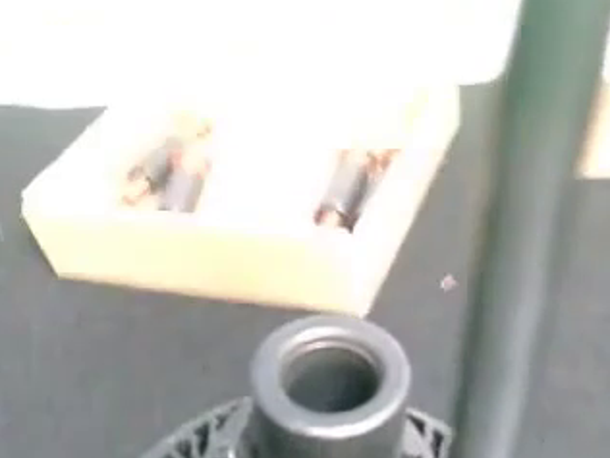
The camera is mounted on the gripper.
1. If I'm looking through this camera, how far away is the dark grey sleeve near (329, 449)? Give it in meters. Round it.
0.10
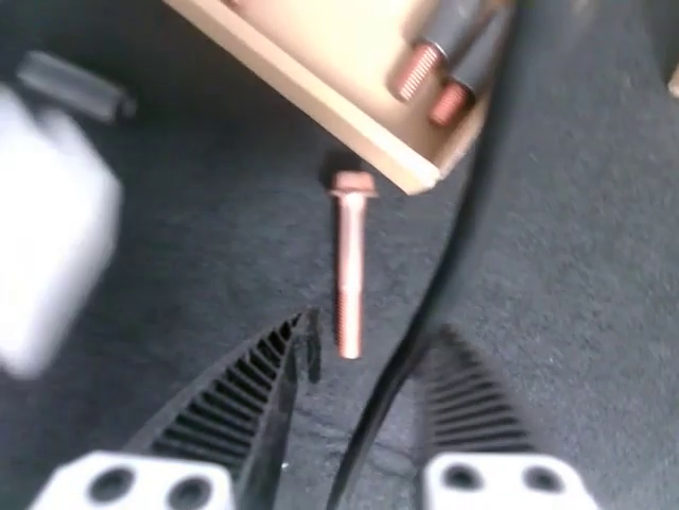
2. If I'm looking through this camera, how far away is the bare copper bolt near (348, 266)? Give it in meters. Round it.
0.19
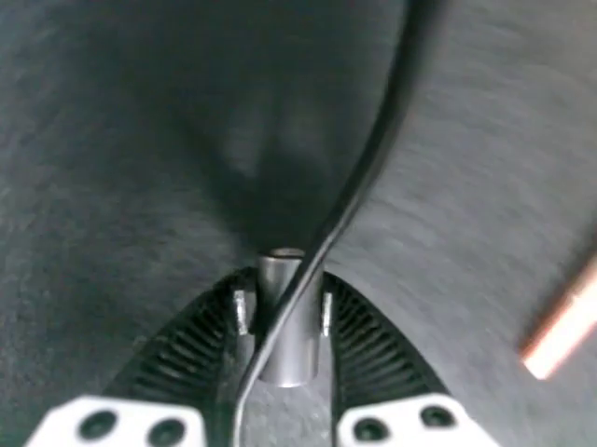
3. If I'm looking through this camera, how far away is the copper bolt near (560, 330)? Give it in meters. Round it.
0.15
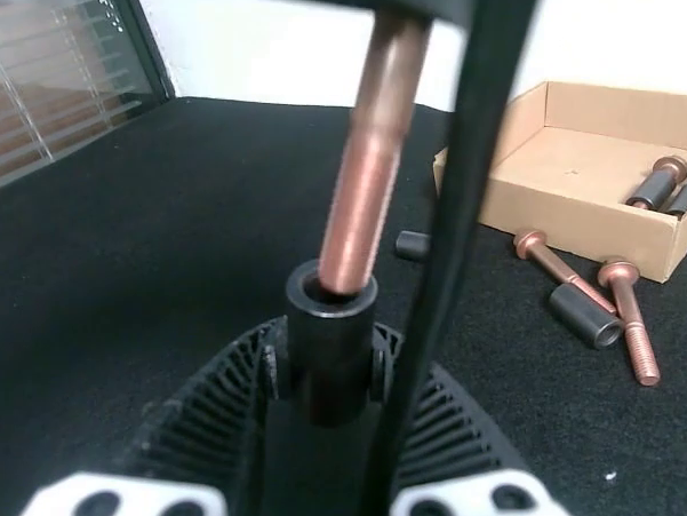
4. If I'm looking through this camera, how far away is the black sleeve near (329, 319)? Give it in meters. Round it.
0.11
